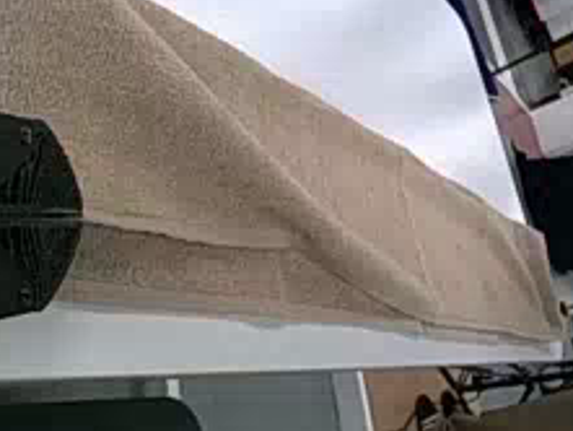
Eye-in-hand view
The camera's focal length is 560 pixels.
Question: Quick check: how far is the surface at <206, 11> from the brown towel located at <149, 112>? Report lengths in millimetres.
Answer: 121 mm.

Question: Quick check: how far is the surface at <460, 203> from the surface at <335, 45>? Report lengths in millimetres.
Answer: 218 mm.

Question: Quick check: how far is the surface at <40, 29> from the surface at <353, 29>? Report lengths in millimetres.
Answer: 389 mm.

